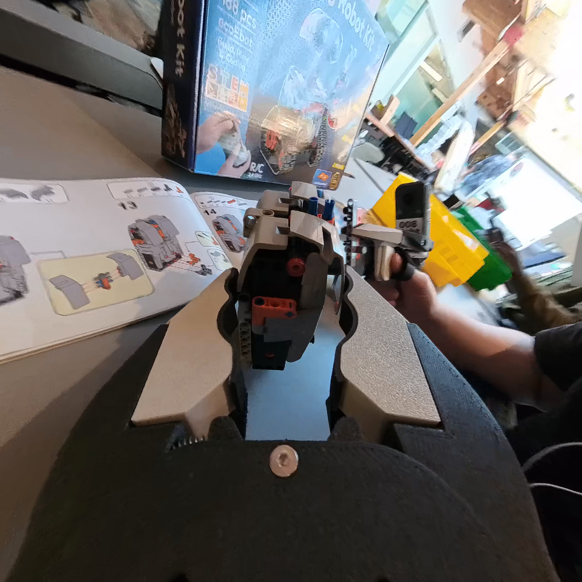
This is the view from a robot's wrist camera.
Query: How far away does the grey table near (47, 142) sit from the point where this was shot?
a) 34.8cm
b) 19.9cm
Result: b
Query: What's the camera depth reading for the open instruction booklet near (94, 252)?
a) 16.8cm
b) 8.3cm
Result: a
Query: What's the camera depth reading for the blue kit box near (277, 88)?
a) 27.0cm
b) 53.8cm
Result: a
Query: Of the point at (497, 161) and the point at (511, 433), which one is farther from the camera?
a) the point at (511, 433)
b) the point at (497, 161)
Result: b
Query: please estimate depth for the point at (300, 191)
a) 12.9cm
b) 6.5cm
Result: a
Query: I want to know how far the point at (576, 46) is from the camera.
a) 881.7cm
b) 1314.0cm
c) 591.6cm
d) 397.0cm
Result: d
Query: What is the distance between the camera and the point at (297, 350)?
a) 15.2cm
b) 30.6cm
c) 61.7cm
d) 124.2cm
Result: a
